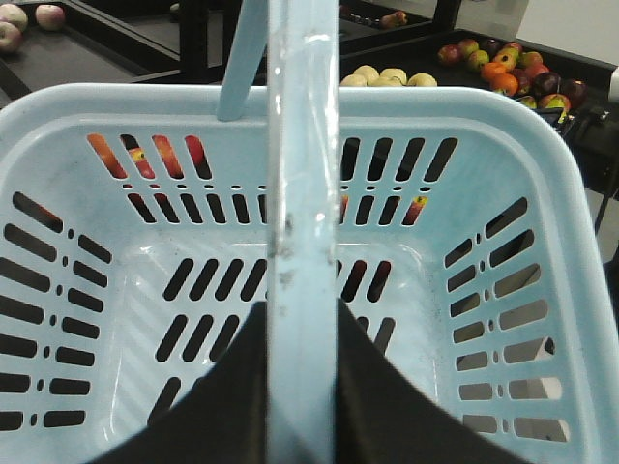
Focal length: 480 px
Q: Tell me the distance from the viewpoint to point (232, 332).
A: 32.0 cm
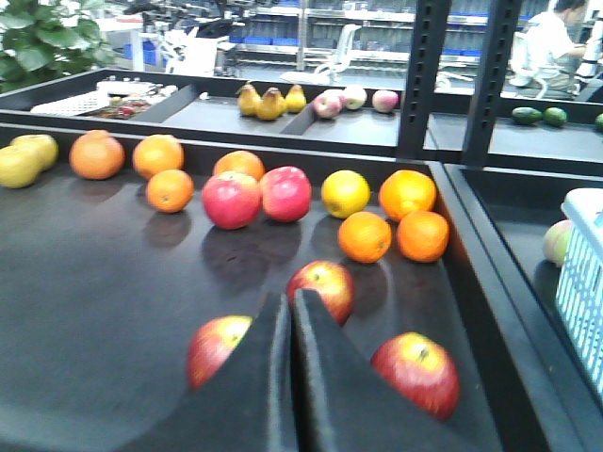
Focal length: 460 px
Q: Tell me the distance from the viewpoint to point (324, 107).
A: 146.8 cm
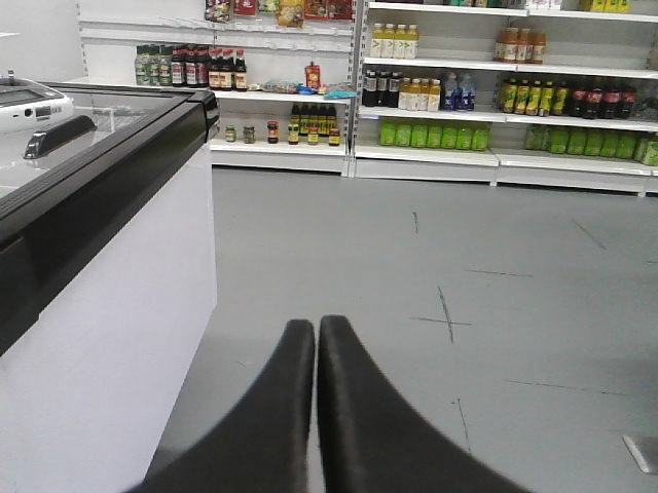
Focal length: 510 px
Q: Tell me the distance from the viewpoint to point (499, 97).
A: 327.4 cm
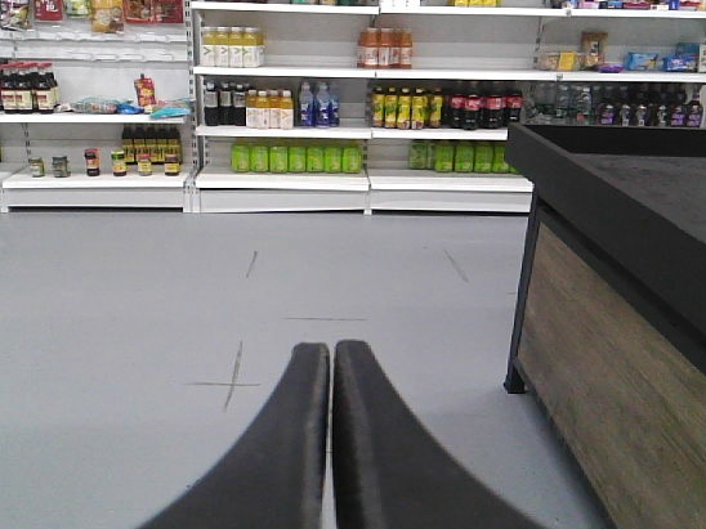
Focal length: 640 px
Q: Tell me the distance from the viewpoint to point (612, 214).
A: 108.1 cm
